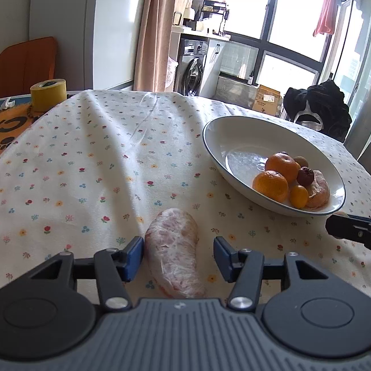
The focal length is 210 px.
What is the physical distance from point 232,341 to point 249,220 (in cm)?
17.5

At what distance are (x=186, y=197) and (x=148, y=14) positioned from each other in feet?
3.653

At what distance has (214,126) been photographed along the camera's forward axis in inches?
11.10

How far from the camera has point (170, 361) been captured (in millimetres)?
36

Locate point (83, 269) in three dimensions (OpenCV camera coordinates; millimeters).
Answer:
(-49, 41, 88)

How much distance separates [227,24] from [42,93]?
2.723 meters

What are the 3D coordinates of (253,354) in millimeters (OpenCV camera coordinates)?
(17, 40, 37)

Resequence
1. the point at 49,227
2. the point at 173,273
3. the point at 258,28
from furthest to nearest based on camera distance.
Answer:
1. the point at 258,28
2. the point at 49,227
3. the point at 173,273

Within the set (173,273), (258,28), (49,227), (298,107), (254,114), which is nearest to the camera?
(173,273)

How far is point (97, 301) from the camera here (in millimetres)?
124

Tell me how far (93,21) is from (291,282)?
971 millimetres

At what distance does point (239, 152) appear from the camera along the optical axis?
0.291 metres

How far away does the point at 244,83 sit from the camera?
248.6cm

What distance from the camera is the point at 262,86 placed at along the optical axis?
2.241m

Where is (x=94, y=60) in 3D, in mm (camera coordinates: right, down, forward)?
(-382, -535, 732)

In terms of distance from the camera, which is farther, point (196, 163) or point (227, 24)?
point (227, 24)

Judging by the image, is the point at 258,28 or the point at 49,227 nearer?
the point at 49,227

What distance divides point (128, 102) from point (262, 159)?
0.910 ft

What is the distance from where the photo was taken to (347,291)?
0.052 meters

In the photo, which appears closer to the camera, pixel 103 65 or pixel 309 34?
pixel 103 65

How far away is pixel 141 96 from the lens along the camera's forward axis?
16.89 inches

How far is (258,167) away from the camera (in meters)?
0.276

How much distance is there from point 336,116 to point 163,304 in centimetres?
129.7
